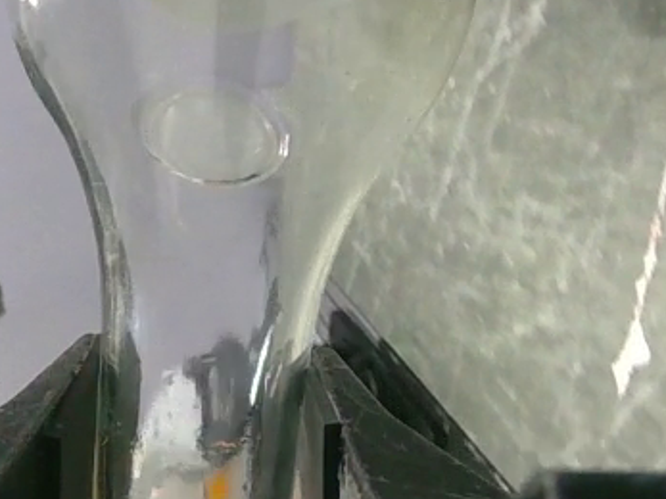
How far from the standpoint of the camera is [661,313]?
37.4 centimetres

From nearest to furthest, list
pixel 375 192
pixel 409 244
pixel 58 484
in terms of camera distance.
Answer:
pixel 58 484 → pixel 409 244 → pixel 375 192

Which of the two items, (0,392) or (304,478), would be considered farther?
(0,392)

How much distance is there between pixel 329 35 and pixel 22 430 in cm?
6.7

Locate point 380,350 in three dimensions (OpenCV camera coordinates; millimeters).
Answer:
(35, 79, 657)

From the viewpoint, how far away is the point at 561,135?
1.411ft

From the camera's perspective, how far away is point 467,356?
1.753ft

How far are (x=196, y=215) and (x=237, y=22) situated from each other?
2.9 cm

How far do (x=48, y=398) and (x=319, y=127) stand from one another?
0.054 metres

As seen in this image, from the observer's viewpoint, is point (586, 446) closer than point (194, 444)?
No

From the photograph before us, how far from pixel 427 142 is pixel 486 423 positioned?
7.30 inches

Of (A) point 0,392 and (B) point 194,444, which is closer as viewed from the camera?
(B) point 194,444

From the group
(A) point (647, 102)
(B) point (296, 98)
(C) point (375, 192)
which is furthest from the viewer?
(C) point (375, 192)

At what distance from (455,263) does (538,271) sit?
0.090 m

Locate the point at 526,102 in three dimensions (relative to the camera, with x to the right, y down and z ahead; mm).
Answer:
(101, -78, 454)

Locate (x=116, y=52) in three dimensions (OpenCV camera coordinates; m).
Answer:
(-0.032, -0.029, 0.120)

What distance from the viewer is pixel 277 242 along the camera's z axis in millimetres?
127

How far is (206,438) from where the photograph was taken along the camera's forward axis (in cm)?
12.9

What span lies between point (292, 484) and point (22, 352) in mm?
777

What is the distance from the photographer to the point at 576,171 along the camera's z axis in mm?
419

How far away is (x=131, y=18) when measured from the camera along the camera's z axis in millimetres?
119

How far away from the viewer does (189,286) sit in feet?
0.415

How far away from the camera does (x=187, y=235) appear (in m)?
0.125
